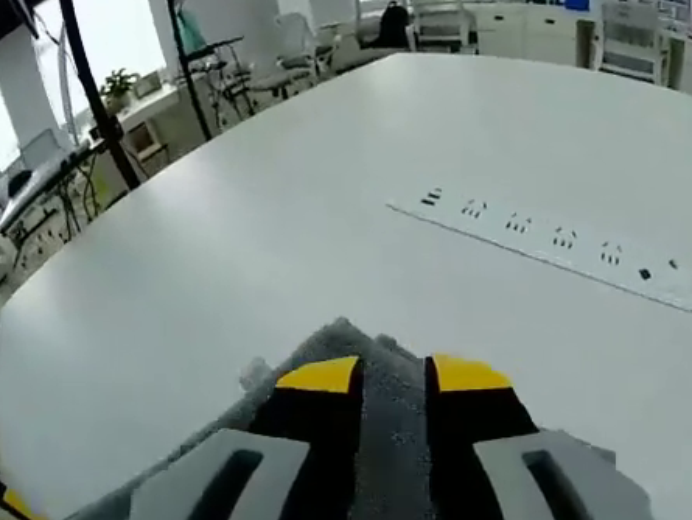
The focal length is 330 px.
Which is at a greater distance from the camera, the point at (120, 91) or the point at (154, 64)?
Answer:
The point at (154, 64)
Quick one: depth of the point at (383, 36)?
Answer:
83.0 inches
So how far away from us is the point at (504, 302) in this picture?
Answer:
7.9 inches
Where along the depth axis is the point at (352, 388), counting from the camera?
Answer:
3.6 inches
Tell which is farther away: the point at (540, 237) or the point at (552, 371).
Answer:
The point at (540, 237)
